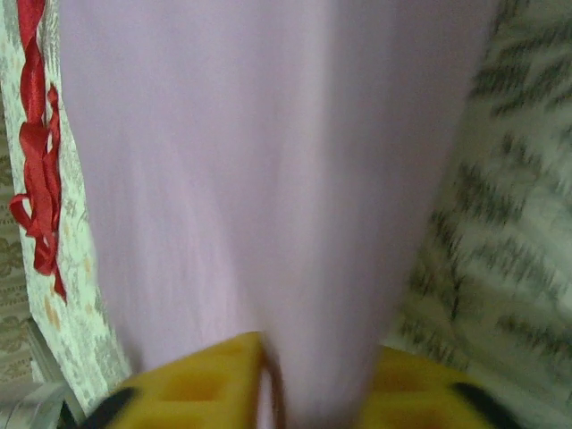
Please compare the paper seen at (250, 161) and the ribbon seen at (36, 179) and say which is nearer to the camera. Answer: paper
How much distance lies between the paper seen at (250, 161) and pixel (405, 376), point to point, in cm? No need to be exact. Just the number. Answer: 8
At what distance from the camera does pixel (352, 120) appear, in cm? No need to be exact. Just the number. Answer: 8
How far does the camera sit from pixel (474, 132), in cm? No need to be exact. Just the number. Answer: 7
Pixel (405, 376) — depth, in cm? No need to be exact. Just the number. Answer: 7
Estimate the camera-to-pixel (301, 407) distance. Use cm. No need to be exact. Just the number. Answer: 7
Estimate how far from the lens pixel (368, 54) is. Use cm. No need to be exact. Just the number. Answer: 8
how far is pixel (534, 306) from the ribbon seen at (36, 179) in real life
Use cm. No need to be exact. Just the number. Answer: 39
